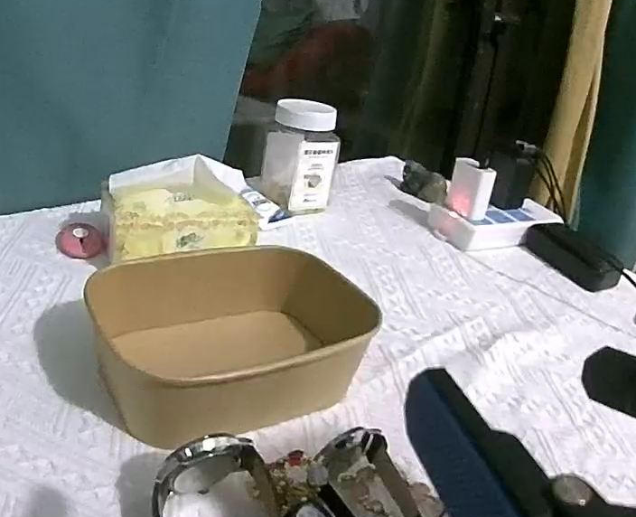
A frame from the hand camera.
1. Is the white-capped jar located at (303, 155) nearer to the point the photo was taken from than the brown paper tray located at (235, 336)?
no
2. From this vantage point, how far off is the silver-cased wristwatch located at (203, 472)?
approximately 246 millimeters
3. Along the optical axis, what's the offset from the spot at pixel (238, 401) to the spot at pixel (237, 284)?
approximately 107 millimeters
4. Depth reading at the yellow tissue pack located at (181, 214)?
approximately 423 millimeters
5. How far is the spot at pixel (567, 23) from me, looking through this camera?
approximately 1092 millimeters
